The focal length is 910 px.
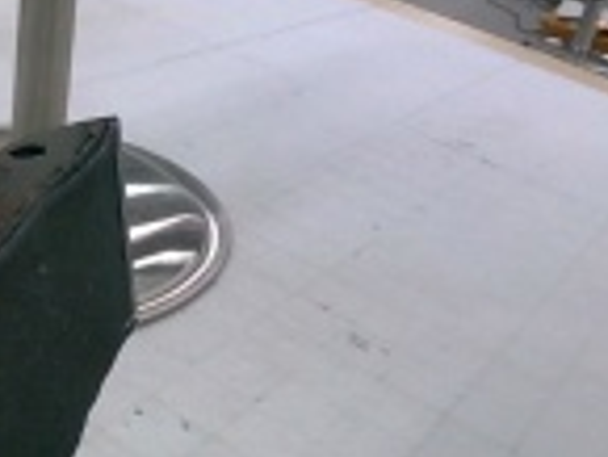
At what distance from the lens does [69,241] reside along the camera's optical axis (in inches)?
3.41

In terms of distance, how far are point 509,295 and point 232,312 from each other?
0.11 m

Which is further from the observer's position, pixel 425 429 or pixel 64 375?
pixel 425 429

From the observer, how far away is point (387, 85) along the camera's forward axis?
0.55 metres

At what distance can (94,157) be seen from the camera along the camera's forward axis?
0.306 feet

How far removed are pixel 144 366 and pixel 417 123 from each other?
0.846 feet

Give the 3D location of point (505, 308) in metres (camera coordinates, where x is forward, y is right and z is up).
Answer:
(0.355, 0.079, -0.030)

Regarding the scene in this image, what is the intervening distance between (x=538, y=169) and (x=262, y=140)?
150 millimetres

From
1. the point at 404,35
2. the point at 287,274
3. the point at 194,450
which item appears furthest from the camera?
the point at 404,35

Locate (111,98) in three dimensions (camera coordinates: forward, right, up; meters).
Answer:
(0.453, -0.094, 0.065)

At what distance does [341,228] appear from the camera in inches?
15.17

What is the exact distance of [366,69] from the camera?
0.56 metres

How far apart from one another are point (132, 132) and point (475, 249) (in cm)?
16.7

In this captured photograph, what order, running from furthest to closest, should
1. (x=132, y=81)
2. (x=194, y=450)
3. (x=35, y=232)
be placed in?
(x=132, y=81) > (x=194, y=450) > (x=35, y=232)

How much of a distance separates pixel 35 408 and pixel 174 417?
0.20m

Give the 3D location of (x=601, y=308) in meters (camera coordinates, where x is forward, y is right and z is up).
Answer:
(0.368, 0.122, -0.032)

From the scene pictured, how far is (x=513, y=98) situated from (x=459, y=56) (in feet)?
0.23

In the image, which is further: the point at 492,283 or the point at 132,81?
the point at 132,81

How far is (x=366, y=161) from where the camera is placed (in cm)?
44.6

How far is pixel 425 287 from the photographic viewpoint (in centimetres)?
35.9

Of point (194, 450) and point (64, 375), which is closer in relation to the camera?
point (64, 375)

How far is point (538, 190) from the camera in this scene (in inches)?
17.89

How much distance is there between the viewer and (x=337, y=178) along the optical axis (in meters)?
0.42
